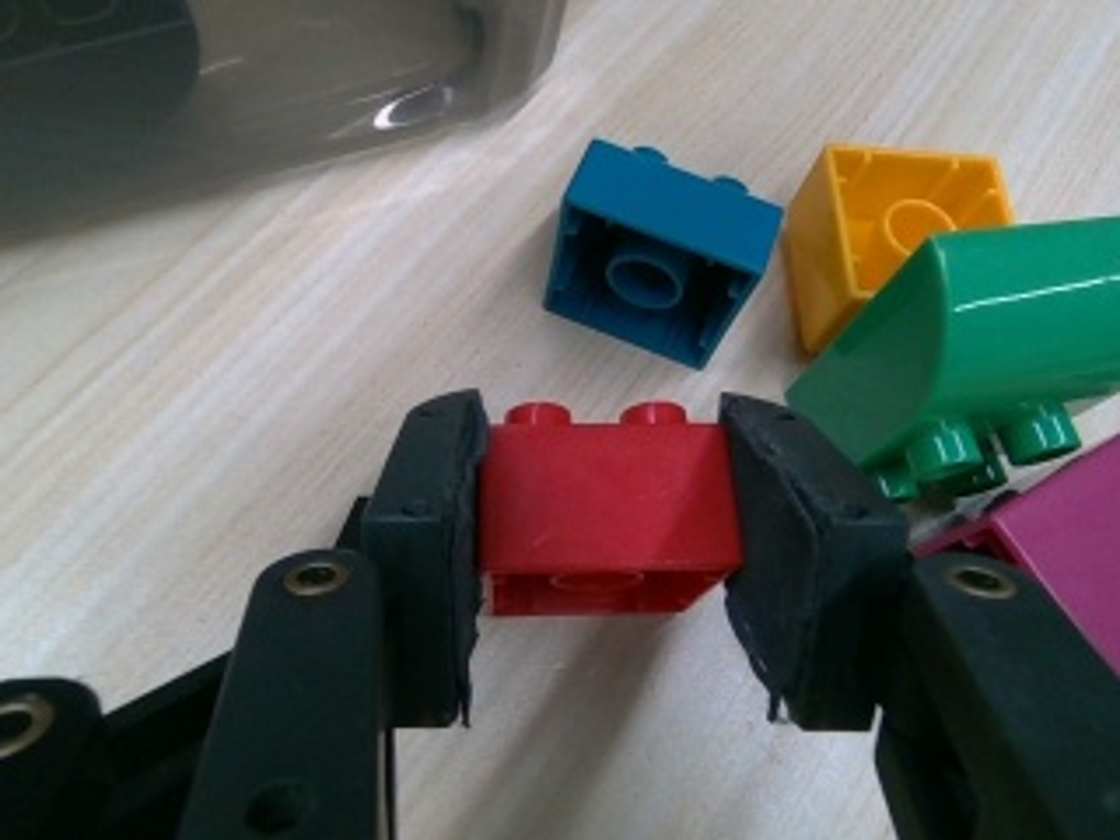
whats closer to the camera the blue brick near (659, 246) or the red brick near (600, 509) That's the red brick.
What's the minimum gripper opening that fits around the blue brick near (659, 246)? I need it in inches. About 1.2 inches across.
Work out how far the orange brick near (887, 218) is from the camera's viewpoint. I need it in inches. That's 5.1 inches.
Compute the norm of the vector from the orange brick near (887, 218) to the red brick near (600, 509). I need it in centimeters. About 8.0 centimeters, straight-line.
